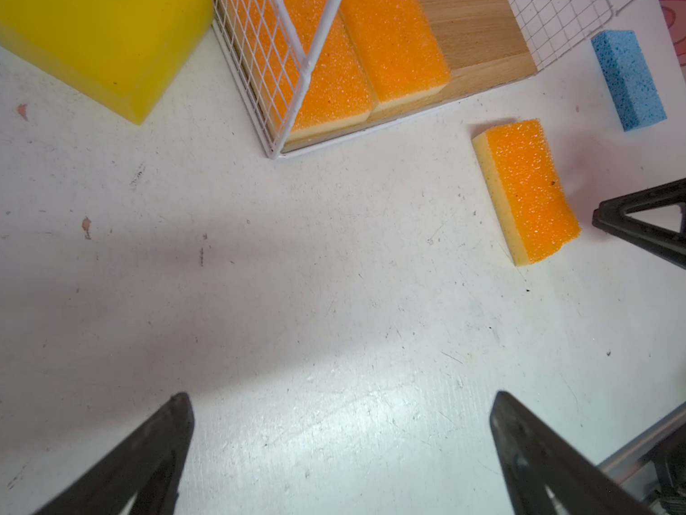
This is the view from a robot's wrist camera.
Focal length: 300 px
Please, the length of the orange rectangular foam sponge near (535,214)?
approx. 114 millimetres
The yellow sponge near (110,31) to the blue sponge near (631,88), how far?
approx. 536 millimetres
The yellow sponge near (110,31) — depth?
approx. 153 millimetres
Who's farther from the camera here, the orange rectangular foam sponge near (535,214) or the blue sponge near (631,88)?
the blue sponge
